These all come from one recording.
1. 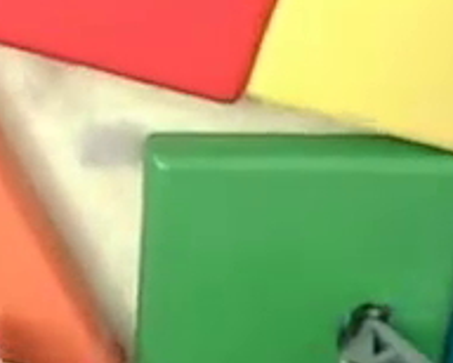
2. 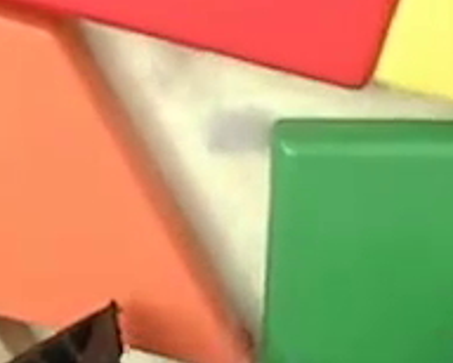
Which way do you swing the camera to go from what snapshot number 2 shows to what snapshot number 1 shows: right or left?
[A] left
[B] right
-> B
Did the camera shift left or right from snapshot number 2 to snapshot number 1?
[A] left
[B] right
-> B
